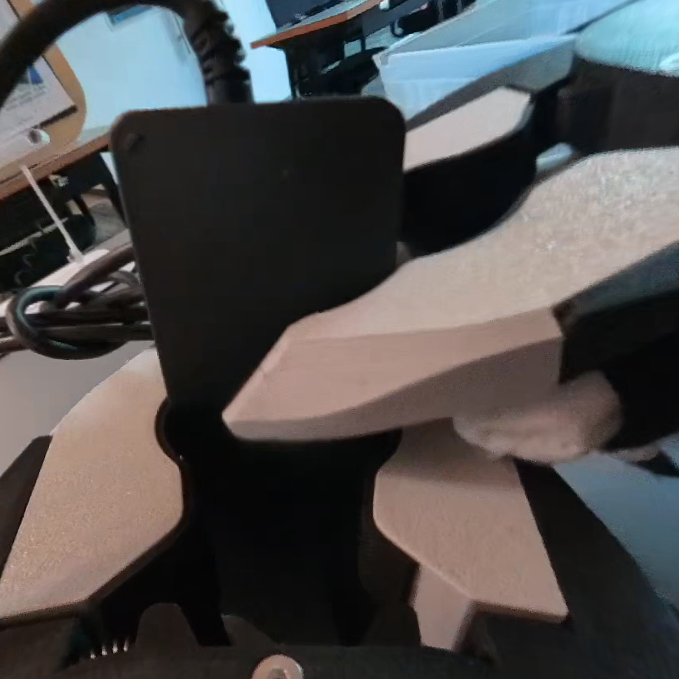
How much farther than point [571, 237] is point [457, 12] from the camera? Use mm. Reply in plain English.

Approximately 3012 millimetres.

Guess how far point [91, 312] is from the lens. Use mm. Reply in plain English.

Its depth is about 104 millimetres.

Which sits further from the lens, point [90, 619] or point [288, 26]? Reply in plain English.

That would be point [288, 26].

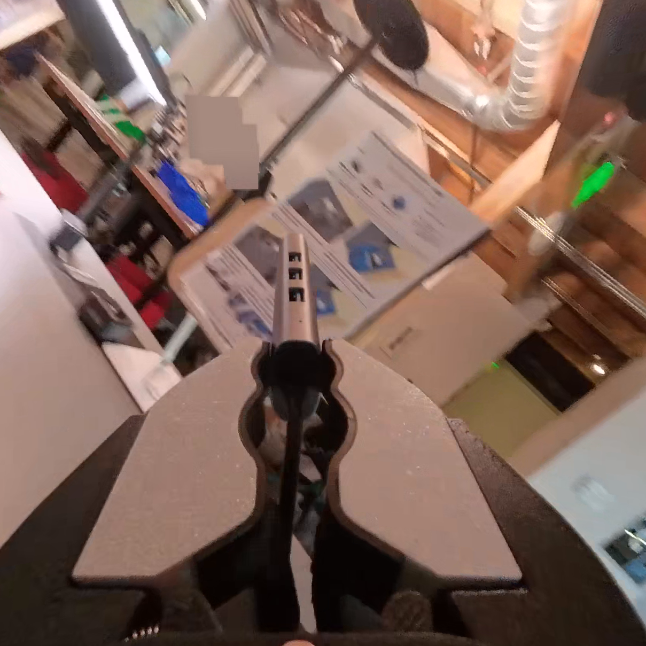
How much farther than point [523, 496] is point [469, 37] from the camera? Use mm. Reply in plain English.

Approximately 3947 millimetres.

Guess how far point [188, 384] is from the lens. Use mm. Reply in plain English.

Its depth is about 102 millimetres.

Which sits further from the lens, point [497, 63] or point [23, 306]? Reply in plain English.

That would be point [497, 63].

